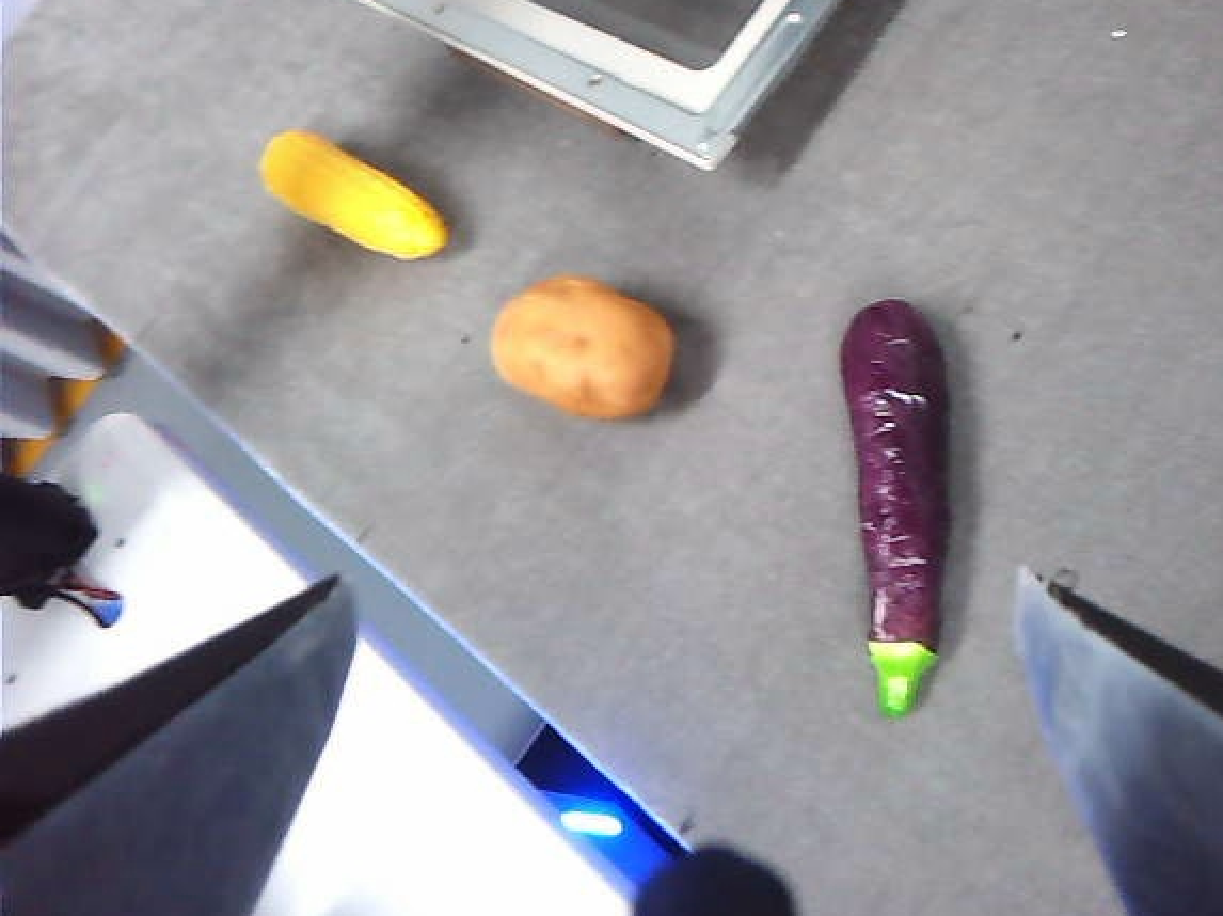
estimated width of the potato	0.061 m
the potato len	0.087 m
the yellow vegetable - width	0.044 m
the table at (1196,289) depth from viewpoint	0.405 m
